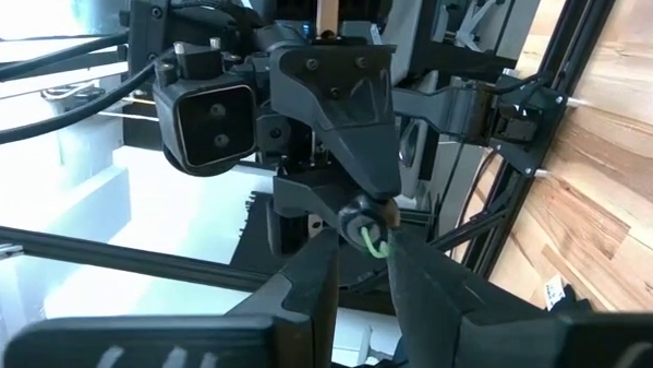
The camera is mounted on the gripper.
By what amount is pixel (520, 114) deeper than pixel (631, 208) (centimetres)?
14 cm.
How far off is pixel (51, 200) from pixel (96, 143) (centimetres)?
65 cm.
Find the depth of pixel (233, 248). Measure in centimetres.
361 cm.
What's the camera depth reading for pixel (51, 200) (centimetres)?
297 cm.
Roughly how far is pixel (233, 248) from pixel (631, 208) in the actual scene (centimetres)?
354 cm.
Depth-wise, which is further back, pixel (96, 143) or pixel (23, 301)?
Pixel (96, 143).
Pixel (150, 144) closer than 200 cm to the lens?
Nope.
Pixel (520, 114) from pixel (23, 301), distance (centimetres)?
343 cm.
